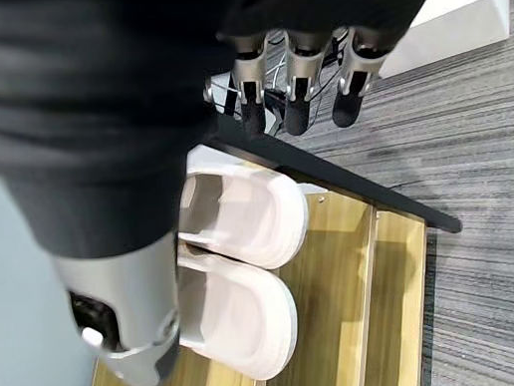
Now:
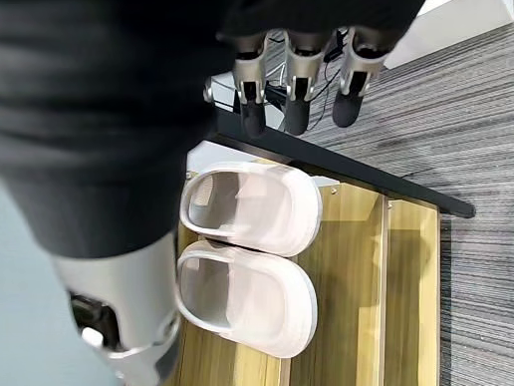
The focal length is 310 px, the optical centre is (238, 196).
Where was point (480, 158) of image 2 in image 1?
[469, 173]
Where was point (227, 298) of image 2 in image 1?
[203, 310]
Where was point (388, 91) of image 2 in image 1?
[381, 100]
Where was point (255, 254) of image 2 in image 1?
[235, 264]
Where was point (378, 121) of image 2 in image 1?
[369, 129]
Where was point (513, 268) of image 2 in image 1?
[497, 286]
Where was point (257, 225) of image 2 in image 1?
[239, 233]
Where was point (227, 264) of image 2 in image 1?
[205, 274]
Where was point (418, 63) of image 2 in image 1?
[413, 74]
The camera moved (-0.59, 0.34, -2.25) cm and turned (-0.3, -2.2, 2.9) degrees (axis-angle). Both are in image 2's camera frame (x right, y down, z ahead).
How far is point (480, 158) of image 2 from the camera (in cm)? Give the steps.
Same point in image 1: (469, 173)
Lens distortion: small
Without the rotation = (469, 173) rotated by (0.3, 2.2, -2.9) degrees = (487, 158)
Shift in x = 487 − 480 = 7 px, too small to triangulate
Estimated depth ≈ 59.2 cm
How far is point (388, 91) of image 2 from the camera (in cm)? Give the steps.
Same point in image 1: (381, 100)
Lens distortion: small
Without the rotation = (381, 100) rotated by (0.3, 2.2, -2.9) degrees = (391, 89)
Shift in x = 391 − 388 = 3 px, too small to triangulate
Estimated depth ≈ 75.9 cm
